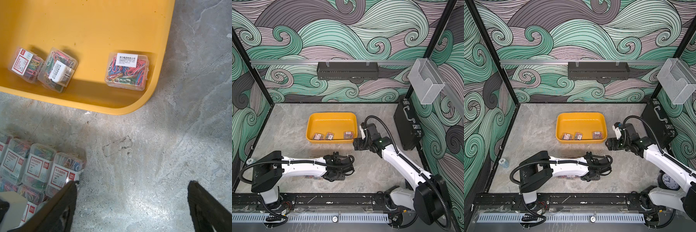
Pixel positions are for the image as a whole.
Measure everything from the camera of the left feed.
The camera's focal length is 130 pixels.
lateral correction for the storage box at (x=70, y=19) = left
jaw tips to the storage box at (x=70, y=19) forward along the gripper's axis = 11 inches
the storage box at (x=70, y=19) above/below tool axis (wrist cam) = up by 5 inches
